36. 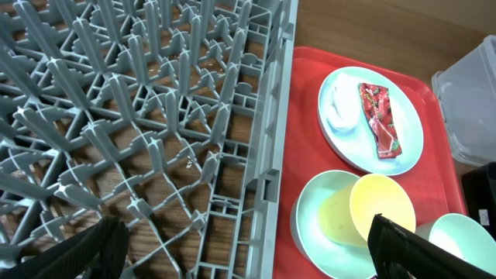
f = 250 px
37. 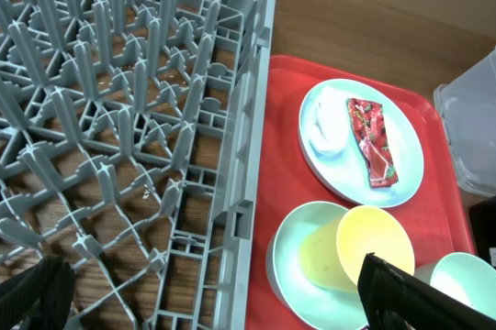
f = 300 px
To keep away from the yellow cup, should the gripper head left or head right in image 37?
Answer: Left.
